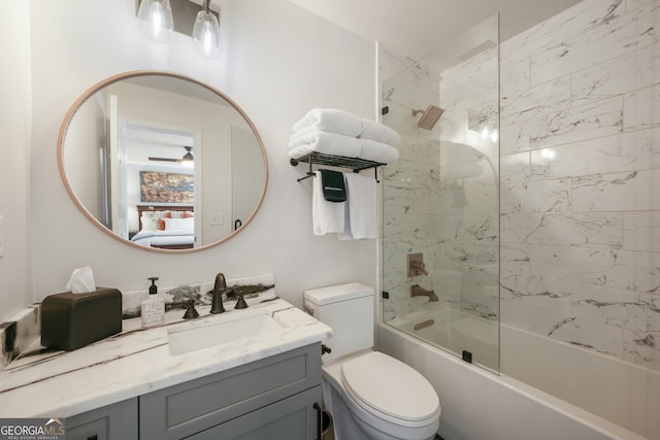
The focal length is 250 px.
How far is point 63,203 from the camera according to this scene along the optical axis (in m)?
0.96

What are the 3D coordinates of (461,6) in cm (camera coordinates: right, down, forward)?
(80, -130, 153)

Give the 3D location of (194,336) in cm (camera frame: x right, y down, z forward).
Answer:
(-55, 47, 102)

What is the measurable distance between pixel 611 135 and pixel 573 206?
425mm

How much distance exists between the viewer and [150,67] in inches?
43.8

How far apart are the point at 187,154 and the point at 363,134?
89cm

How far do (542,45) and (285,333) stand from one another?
7.76 ft

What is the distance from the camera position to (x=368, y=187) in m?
1.57

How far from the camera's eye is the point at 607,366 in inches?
55.4

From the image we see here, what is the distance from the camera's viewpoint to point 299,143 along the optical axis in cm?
135

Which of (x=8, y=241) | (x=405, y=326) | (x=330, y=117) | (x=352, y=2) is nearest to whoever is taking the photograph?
(x=8, y=241)

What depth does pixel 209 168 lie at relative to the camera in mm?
1224

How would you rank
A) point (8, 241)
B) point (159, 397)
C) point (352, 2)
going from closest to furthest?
1. point (159, 397)
2. point (8, 241)
3. point (352, 2)

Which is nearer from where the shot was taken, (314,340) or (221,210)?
(314,340)

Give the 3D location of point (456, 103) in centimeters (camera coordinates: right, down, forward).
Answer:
(85, -79, 171)

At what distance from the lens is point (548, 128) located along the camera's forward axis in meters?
1.66

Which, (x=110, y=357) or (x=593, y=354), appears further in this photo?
(x=593, y=354)

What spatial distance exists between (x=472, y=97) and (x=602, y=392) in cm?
184

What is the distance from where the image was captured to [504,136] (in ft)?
6.09

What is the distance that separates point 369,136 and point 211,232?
3.20 feet

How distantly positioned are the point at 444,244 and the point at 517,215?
1.85 feet

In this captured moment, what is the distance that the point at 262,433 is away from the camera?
0.82 m

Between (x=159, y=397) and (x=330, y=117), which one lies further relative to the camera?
(x=330, y=117)
